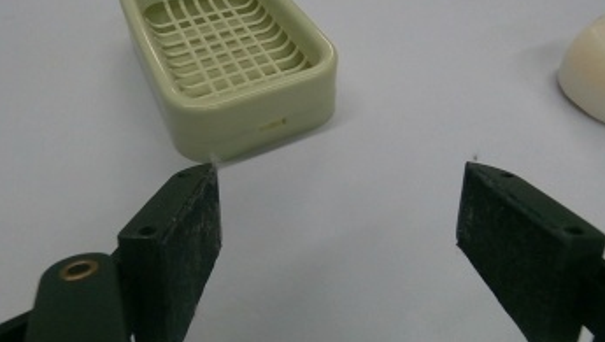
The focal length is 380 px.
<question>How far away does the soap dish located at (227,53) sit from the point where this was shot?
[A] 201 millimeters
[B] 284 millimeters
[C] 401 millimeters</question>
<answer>A</answer>
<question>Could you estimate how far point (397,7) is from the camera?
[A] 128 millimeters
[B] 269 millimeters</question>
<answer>B</answer>
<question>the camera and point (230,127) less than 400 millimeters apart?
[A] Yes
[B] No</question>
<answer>A</answer>
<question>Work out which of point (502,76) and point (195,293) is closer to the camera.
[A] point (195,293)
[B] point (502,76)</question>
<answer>A</answer>
